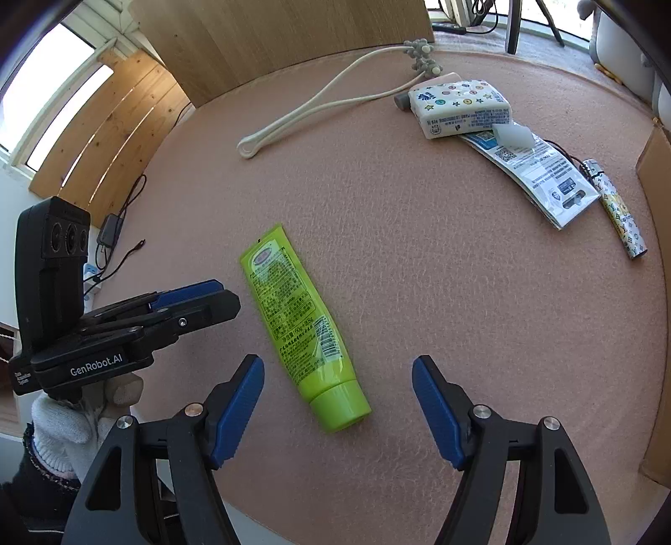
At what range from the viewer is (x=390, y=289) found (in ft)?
0.494

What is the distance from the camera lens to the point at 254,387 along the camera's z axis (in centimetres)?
10.0

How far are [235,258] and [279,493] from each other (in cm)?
18.9

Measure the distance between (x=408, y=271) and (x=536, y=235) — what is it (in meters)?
0.088

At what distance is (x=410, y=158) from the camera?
0.564ft

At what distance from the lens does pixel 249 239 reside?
0.686 feet

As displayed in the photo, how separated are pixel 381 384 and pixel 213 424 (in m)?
0.095

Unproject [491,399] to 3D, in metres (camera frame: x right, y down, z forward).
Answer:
(0.082, 0.057, 0.111)

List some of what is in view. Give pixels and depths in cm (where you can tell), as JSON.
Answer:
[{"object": "cream looped massager", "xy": [328, 104], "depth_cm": 21.2}, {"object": "white tissue pack", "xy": [461, 107], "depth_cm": 13.5}, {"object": "printed packet", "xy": [541, 172], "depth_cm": 11.9}, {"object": "patterned lighter", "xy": [620, 221]}, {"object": "lime green tube", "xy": [299, 322], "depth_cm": 15.2}]

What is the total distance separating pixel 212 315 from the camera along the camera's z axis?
0.144 meters

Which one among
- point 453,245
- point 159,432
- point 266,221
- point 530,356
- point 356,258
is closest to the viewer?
point 159,432

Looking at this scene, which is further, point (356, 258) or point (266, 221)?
point (266, 221)

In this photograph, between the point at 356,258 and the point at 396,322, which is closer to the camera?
the point at 396,322

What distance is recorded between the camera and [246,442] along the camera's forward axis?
0.511 ft

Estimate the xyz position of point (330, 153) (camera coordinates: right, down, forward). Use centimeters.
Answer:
(-0.5, -12.1, 20.5)

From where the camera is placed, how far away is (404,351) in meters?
0.137

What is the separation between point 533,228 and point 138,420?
420 mm

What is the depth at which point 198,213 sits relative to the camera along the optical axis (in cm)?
25.9
